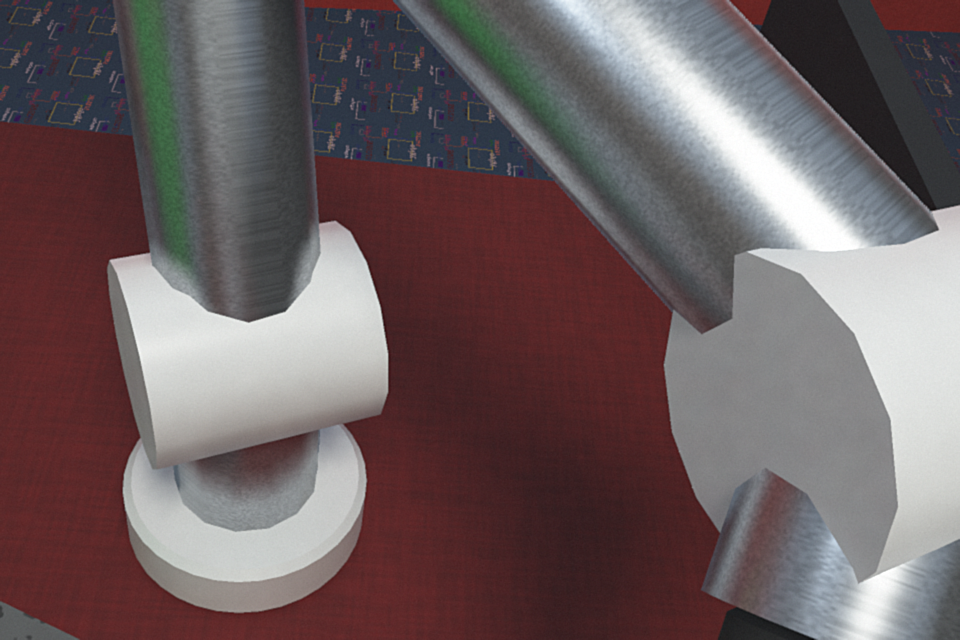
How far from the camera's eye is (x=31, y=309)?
2.072 ft

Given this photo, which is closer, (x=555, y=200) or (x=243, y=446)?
(x=243, y=446)

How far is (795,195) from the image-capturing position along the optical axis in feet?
0.88

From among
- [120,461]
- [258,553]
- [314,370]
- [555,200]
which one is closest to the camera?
[314,370]

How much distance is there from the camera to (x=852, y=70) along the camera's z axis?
0.57 meters

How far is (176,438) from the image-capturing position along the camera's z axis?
424mm

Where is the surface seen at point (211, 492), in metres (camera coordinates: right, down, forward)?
(-0.120, 0.077, 0.491)

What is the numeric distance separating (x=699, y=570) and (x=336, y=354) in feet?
0.81

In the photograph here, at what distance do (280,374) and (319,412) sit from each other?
28 millimetres

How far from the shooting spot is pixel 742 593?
0.882ft

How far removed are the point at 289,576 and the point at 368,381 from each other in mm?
114

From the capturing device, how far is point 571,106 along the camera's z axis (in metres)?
0.28

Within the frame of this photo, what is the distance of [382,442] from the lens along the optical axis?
1.972ft

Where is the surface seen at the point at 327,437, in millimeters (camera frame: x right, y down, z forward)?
(-77, 59, 554)

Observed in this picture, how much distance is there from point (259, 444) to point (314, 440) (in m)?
0.04

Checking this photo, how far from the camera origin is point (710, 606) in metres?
0.56

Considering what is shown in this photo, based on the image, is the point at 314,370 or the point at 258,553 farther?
the point at 258,553

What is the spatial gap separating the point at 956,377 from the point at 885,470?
0.088 ft

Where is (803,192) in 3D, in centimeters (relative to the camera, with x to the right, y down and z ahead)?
(7.9, -3.1, 26.7)

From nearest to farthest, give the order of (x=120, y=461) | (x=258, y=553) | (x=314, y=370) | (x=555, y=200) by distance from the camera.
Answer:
(x=314, y=370) → (x=258, y=553) → (x=120, y=461) → (x=555, y=200)

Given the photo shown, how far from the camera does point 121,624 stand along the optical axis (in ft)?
1.66

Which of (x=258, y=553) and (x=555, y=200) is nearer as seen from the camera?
(x=258, y=553)

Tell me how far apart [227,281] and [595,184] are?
18.1 centimetres
